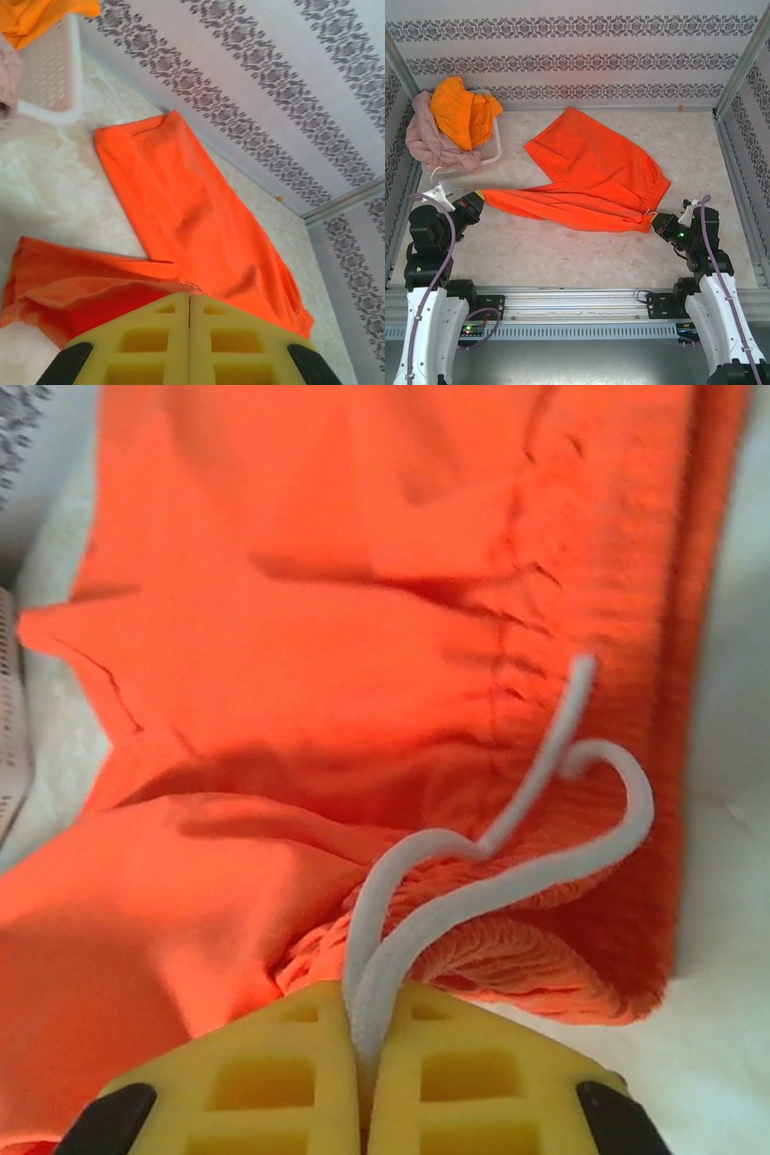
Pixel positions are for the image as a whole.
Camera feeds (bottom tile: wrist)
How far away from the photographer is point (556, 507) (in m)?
0.18

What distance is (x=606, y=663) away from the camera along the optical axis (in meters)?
0.17

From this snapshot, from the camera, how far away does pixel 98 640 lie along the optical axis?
420 millimetres

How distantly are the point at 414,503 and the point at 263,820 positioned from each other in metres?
0.12

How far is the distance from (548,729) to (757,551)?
0.212 ft

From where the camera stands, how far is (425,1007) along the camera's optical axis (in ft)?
0.27

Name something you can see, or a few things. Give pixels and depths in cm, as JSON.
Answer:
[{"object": "white drawstring", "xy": [549, 762], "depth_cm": 17.1}]

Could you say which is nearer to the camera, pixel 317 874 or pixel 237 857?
pixel 317 874

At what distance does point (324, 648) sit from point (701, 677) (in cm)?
13.3

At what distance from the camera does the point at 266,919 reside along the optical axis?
186 mm

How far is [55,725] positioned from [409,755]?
1.465 ft

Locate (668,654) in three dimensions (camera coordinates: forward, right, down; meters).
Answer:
(0.165, 0.072, -0.029)

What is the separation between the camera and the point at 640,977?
0.499 feet

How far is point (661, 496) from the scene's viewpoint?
0.16 metres

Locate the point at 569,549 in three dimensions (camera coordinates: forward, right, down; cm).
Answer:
(17.6, 5.1, -6.0)

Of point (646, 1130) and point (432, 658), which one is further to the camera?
point (432, 658)

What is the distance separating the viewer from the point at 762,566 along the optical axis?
155 mm

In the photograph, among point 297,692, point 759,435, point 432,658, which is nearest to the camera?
point 759,435
